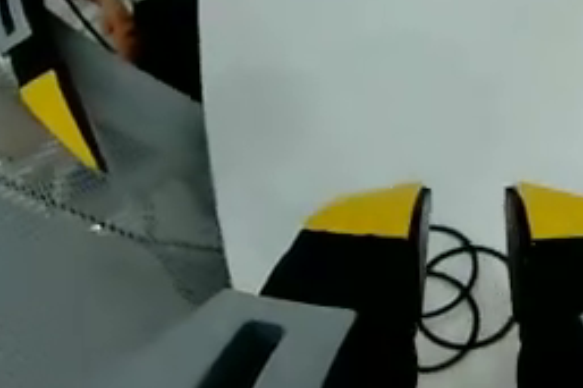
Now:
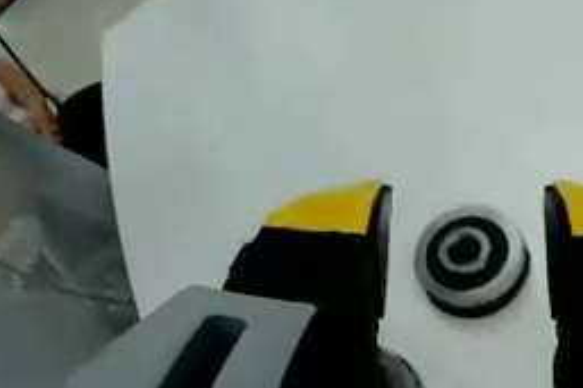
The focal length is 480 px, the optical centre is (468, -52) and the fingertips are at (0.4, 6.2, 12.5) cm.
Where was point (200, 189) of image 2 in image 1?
[296, 127]
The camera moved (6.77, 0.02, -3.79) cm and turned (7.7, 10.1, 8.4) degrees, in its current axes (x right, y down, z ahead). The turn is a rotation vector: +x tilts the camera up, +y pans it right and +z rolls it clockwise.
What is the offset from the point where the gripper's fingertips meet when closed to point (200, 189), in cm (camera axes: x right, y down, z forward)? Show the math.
Same point in image 1: (296, 127)
Lens distortion: too large to triangulate
Estimated depth ≈ 22.3 cm
Right of the camera ≈ -15.7 cm
Down from the camera ≈ 14.1 cm
From the fingertips = (right, down, depth) - fingertips = (-15.7, 14.1, 22.3) - (0.4, 6.2, 12.5) = (-16.1, 7.9, 9.8) cm
Between the fingers? no
